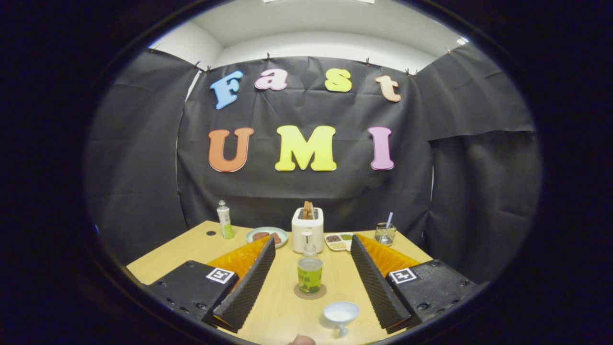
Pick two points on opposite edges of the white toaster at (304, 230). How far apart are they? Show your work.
True span ≈ 11.5 cm
Edge pixels: (291, 230), (323, 230)
Apparent span = 323 - 291 = 32 px
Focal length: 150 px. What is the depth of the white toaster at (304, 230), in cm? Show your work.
Depth = focal length * true span / apparent span = 150 * 11.5 / 32 = 53.9 cm
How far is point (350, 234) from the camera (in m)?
0.697
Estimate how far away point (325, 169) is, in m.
0.833
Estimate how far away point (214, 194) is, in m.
0.794
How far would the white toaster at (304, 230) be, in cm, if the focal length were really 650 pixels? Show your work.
Depth = focal length * true span / apparent span = 650 * 11.5 / 32 = 233.6 cm
